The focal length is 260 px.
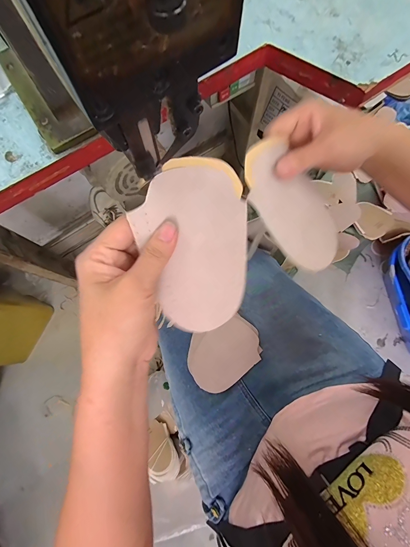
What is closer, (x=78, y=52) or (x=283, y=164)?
(x=78, y=52)

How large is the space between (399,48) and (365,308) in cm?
86.4

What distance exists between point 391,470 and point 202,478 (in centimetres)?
29.6

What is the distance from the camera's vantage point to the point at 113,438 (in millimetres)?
183

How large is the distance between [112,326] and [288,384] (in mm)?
348

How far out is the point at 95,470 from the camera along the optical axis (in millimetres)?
184

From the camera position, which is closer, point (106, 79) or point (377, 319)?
point (106, 79)

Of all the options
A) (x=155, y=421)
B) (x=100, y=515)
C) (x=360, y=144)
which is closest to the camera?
(x=100, y=515)

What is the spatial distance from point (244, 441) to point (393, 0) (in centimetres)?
70.7

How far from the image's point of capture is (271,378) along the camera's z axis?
1.388ft

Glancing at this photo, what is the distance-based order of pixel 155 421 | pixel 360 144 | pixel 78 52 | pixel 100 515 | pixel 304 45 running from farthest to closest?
pixel 155 421
pixel 304 45
pixel 360 144
pixel 100 515
pixel 78 52

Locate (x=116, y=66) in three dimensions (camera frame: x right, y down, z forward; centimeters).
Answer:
(-3.1, -7.3, 9.2)

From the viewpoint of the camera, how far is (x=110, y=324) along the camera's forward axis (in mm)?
160

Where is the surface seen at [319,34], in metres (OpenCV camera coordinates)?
(0.172, -0.359, 0.393)

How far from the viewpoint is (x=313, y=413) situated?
0.34 meters

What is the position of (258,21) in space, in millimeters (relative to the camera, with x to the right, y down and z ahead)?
(81, -382, 397)

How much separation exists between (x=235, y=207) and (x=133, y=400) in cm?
16.8

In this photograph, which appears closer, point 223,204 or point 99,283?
point 99,283

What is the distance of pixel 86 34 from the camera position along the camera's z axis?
7.9 cm

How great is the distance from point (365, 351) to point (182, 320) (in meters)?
0.38

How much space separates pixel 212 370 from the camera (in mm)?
416

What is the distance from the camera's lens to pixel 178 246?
196 millimetres

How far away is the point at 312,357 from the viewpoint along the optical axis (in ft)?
1.38
